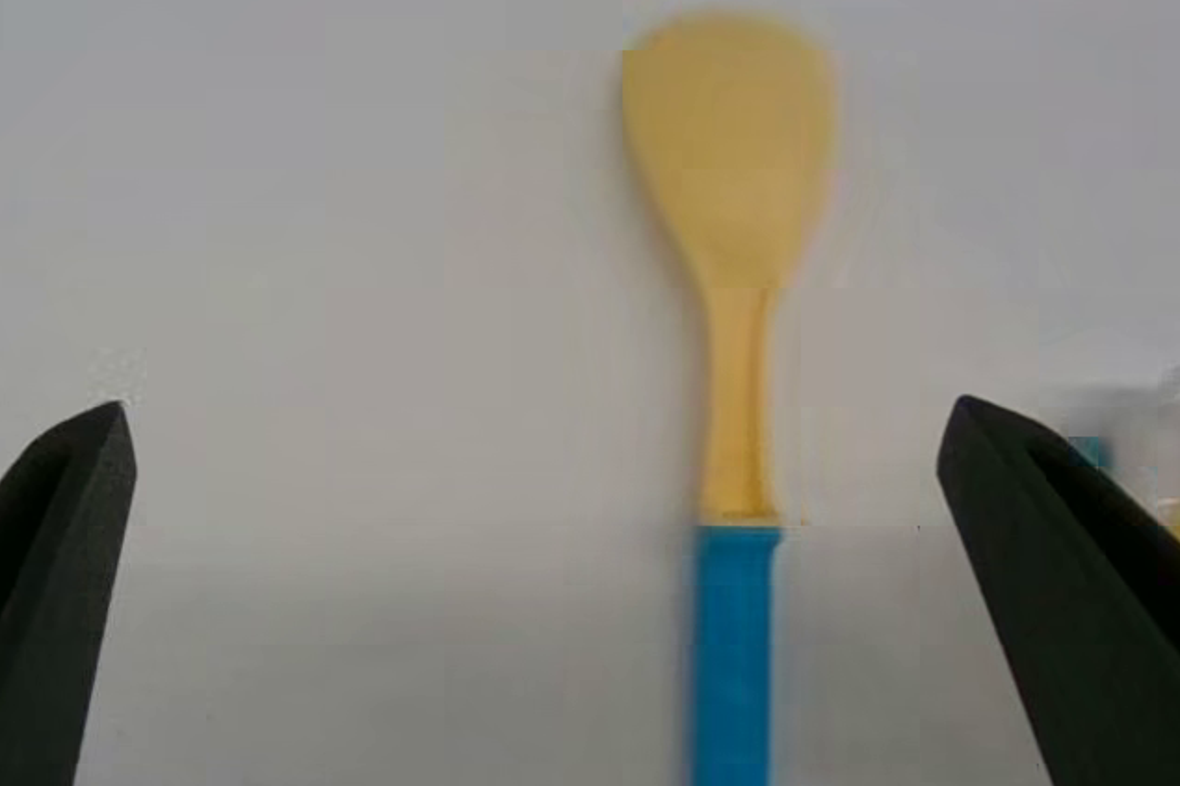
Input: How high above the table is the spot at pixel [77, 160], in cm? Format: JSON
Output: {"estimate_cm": 0.0}
